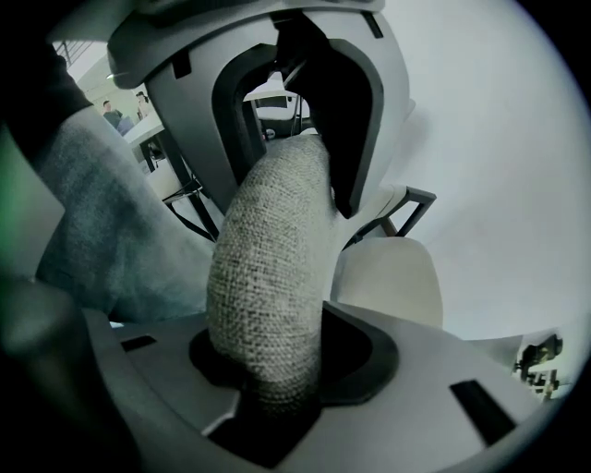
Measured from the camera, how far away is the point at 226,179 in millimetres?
53

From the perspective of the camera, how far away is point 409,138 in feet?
1.879

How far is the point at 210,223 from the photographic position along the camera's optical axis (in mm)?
619

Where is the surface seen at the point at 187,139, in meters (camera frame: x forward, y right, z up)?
(0.036, -0.038, 0.033)

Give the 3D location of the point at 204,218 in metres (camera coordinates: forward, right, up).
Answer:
(0.574, -0.428, 0.069)

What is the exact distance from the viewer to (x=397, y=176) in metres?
0.764

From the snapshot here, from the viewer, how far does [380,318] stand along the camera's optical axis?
0.068m

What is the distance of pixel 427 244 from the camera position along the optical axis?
25.75 inches

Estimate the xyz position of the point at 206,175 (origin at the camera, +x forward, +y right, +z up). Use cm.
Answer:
(4.8, -3.6, 2.3)

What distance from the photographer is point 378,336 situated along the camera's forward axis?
0.053m

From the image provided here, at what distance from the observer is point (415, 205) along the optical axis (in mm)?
692

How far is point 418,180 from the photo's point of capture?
0.619 metres

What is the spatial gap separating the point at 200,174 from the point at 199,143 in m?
0.012
